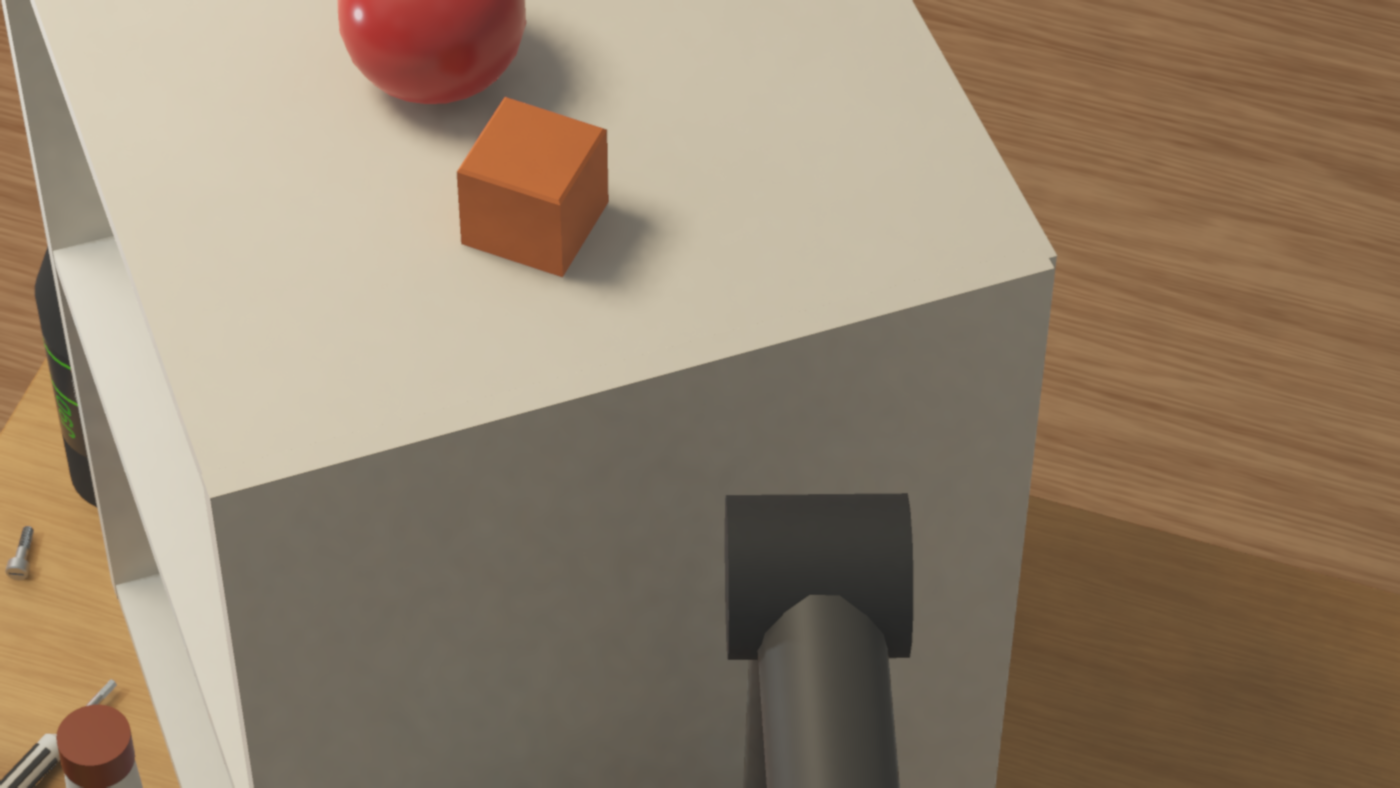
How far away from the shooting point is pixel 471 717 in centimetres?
140.8

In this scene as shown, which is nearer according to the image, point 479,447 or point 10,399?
point 479,447

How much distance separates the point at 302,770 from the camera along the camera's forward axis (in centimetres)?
139.6

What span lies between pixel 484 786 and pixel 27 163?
165.7 centimetres

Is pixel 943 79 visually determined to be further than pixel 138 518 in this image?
No

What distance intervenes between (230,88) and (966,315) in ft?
0.933

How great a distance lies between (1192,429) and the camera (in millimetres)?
2834

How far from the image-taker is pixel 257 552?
1.291m

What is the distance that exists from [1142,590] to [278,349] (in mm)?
677

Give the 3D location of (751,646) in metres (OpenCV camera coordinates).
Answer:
(0.016, 0.080, 1.193)

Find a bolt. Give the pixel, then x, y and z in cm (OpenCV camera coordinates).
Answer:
(20,563), at (-33.4, 8.3, 185.6)

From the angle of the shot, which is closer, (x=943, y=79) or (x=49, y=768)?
(x=943, y=79)

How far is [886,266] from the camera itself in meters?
1.330

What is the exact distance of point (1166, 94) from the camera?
306.0 cm

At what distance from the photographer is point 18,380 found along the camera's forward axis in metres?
2.859

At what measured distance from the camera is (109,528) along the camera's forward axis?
1.814m

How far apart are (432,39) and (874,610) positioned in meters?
0.287

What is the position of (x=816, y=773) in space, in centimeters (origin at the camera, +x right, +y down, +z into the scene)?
(3.6, 11.6, 115.5)
